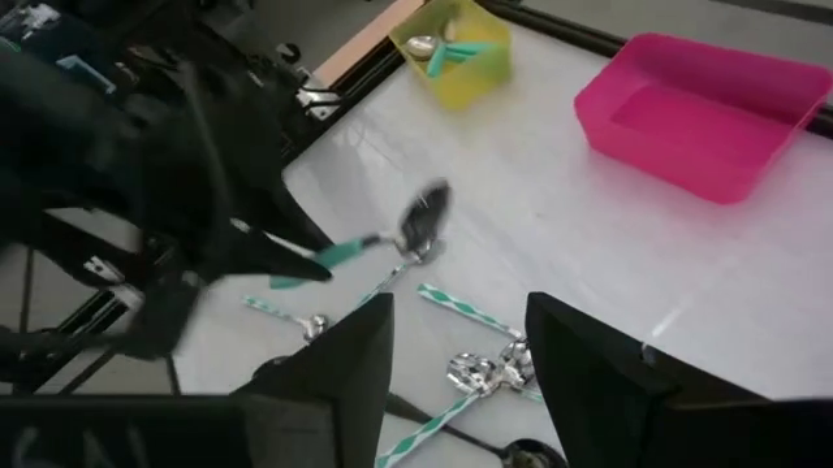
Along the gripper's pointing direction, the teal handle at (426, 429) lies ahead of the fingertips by 214 mm.
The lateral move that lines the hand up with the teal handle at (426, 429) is 3 mm to the left.
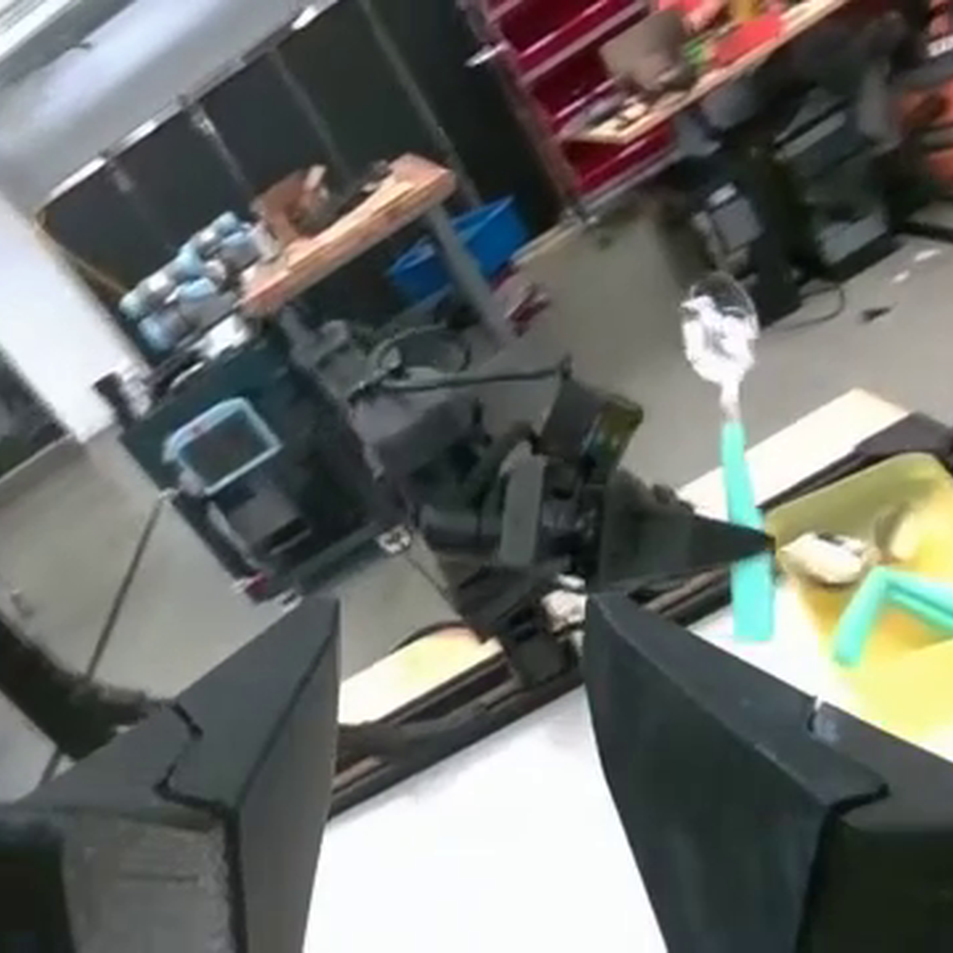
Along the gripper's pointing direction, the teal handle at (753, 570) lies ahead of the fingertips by 290 mm.
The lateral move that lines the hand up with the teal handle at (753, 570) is 178 mm to the right.
